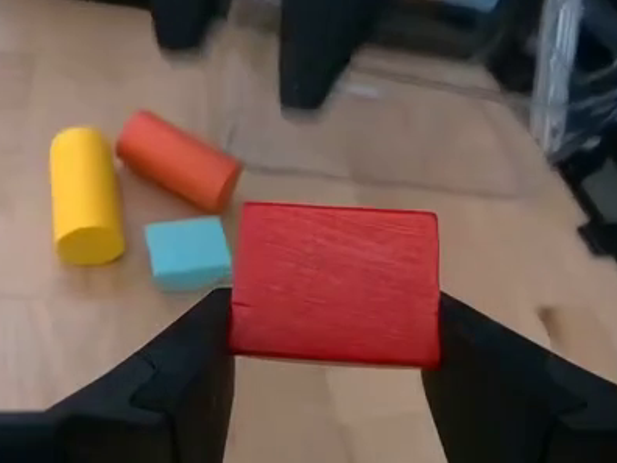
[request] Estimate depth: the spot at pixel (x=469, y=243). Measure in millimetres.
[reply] About 321 mm
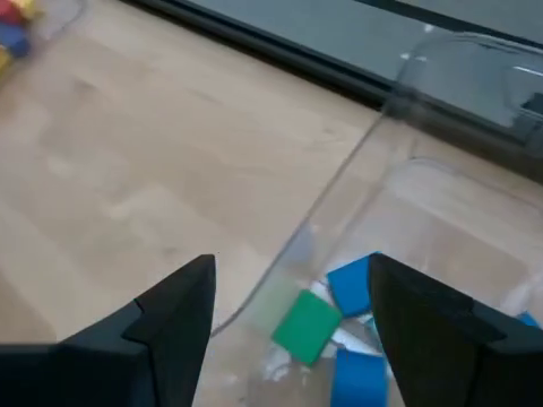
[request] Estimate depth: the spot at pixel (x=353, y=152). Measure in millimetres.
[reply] About 303 mm
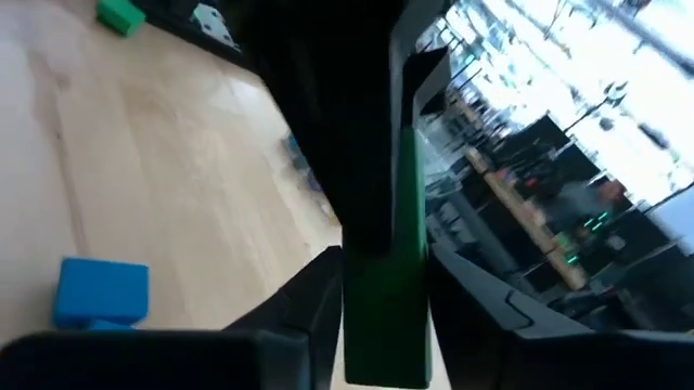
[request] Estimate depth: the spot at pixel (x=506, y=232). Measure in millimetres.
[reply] About 2616 mm
